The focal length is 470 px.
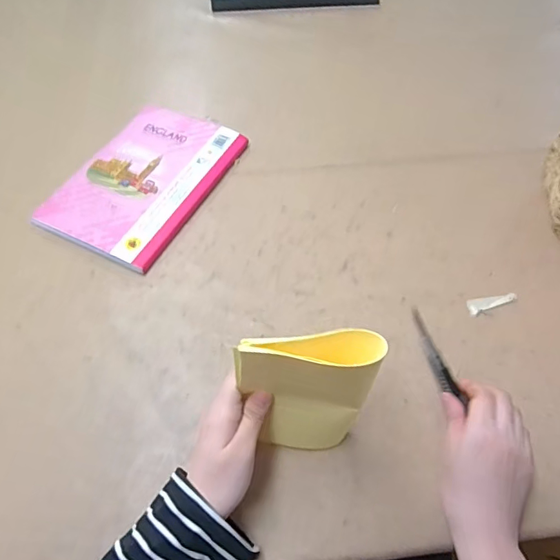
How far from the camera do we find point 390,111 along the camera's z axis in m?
0.706

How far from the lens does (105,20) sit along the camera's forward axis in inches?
32.45

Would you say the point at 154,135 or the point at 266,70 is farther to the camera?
the point at 266,70

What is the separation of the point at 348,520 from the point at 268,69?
656mm

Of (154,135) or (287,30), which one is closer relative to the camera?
(154,135)

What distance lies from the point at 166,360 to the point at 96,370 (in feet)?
0.241

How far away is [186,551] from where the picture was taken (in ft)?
1.152

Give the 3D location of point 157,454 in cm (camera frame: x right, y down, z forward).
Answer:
(-11.6, 16.5, 44.7)

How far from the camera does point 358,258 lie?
0.572 meters

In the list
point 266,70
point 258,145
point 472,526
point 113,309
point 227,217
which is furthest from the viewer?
point 266,70

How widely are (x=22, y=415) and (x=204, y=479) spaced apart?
9.23 inches

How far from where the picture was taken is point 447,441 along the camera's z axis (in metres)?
0.425

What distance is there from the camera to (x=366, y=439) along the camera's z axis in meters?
0.460

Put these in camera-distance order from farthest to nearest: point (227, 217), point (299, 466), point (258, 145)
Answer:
point (258, 145)
point (227, 217)
point (299, 466)

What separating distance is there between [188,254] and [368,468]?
30.7cm

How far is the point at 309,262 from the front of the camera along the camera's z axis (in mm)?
568

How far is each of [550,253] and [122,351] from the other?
511mm

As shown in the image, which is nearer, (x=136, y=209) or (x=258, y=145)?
(x=136, y=209)

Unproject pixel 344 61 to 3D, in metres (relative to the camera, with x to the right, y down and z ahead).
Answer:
(0.106, -0.357, 0.774)

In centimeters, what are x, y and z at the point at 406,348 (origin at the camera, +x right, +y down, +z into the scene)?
(13.5, 7.3, 50.6)

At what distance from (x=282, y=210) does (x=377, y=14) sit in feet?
1.601

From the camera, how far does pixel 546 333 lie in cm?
51.4

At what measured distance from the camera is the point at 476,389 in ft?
1.402
